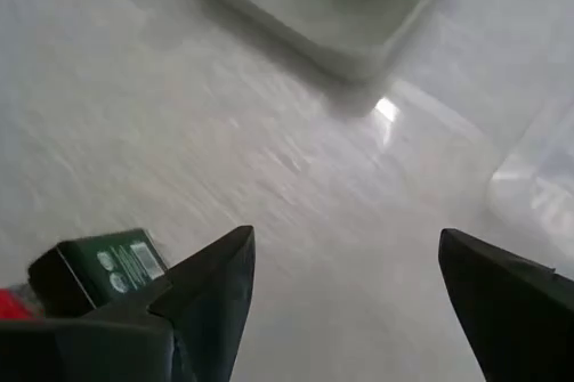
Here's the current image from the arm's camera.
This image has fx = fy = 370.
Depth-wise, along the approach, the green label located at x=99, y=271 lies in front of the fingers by 9.0 centimetres.
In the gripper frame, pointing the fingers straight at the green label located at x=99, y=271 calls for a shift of 13.8 centimetres left and 7.4 centimetres down.
